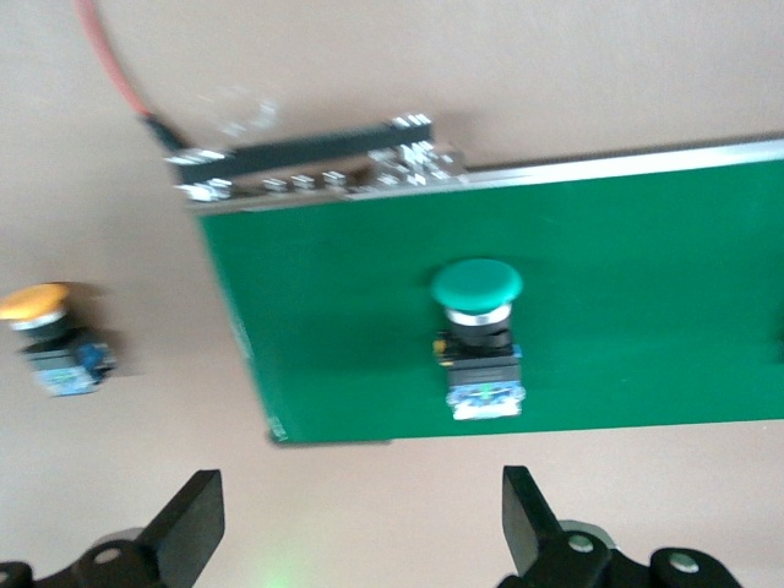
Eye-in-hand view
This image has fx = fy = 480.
Input: Which direction, left or right from the camera's perspective, does the green button at (472, 287) travel if someone pushes it directly toward the yellow-capped button at (31, 303)?
Output: left
Input: Sweeping the gripper from the image's right edge toward its left edge, which object does it meet first, the green button at (472, 287) or the yellow-capped button at (31, 303)?
Output: the green button
